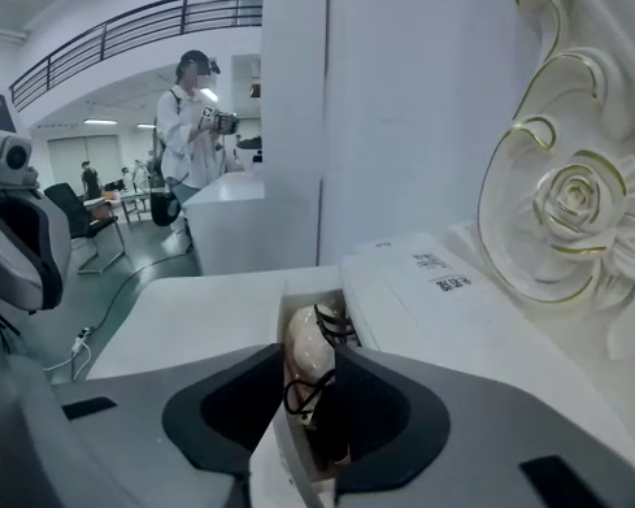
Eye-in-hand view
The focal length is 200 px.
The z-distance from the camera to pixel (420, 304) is 134 mm.
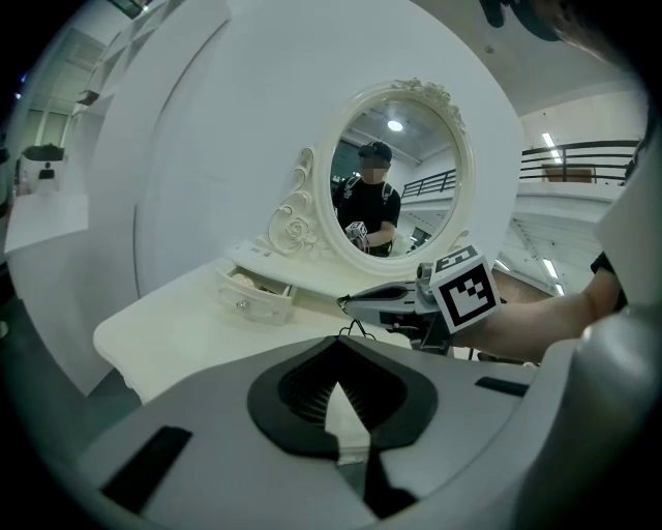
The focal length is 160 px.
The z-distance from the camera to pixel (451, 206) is 473 mm.
